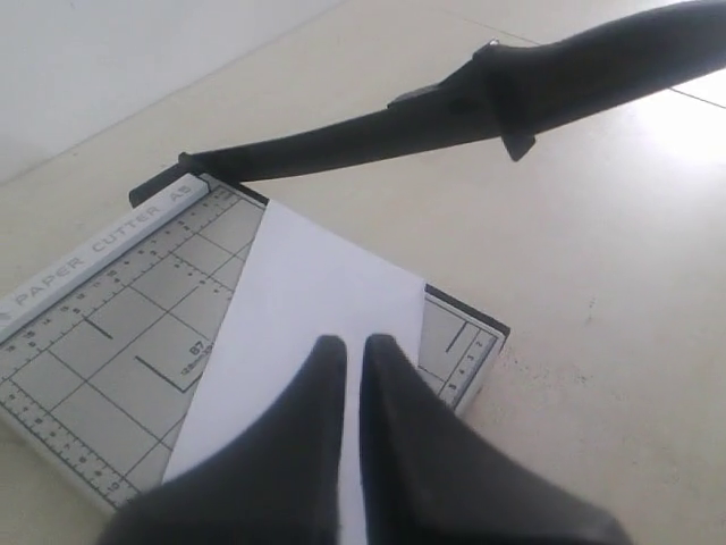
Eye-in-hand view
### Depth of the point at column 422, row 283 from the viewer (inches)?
The point at column 422, row 283 sits about 12.3 inches away.

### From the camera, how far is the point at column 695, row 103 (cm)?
Roughly 52.8 centimetres.

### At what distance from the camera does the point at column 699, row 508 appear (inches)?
Its depth is about 10.7 inches.

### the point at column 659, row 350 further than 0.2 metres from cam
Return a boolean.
true

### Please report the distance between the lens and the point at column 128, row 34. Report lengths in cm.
Estimated at 43.3 centimetres.

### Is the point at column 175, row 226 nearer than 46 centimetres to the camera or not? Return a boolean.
true

